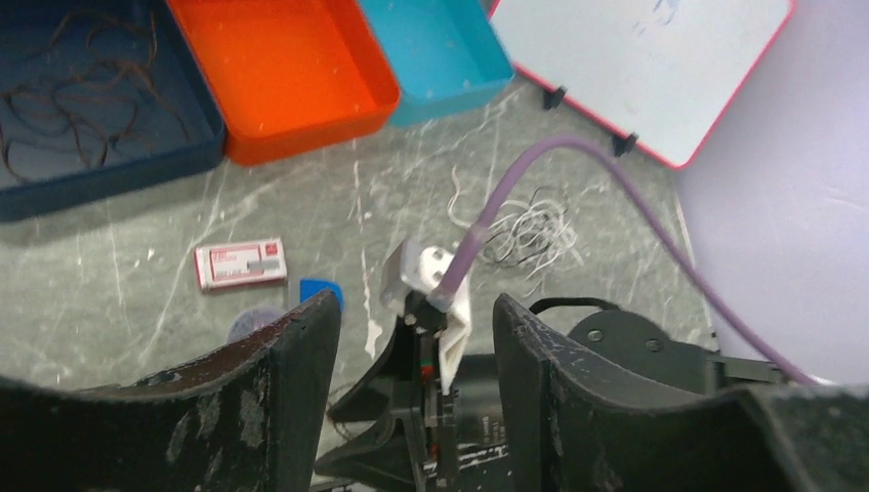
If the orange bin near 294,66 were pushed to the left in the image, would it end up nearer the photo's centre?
no
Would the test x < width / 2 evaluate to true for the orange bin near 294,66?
yes
